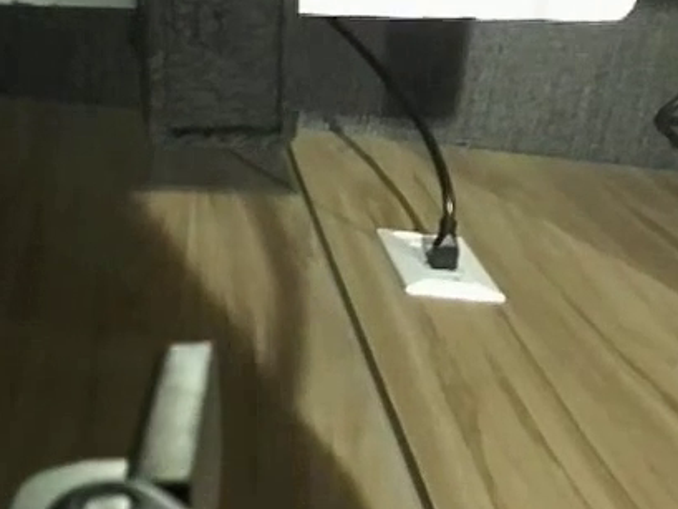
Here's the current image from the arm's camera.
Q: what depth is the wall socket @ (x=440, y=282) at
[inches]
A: ~40.0 inches
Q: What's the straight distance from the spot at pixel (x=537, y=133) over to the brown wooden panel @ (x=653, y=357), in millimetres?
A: ~629 millimetres
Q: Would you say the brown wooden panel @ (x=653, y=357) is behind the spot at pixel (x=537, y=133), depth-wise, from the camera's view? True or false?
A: false
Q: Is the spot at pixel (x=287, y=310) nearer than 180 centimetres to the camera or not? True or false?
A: true
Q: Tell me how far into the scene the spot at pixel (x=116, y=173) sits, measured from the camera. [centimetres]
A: ~116.5 centimetres
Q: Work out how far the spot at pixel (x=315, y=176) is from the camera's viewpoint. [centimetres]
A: ~126.1 centimetres
